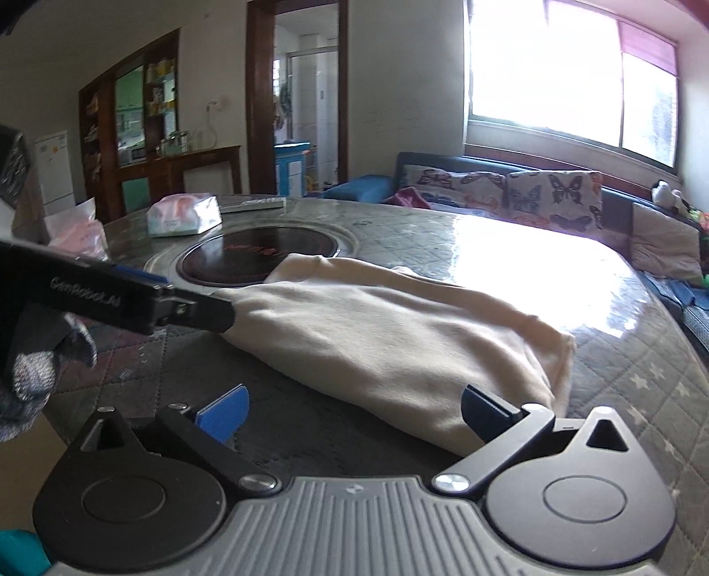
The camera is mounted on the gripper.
Between the spot at pixel (575, 207) and the spot at pixel (443, 139), the one more in the foreground is the spot at pixel (575, 207).
Measured from the camera, the farther of the spot at pixel (453, 412) and the spot at pixel (407, 39) is the spot at pixel (407, 39).
When the spot at pixel (551, 154) and the spot at pixel (450, 55) are compared by distance to the camera, the closer is the spot at pixel (450, 55).
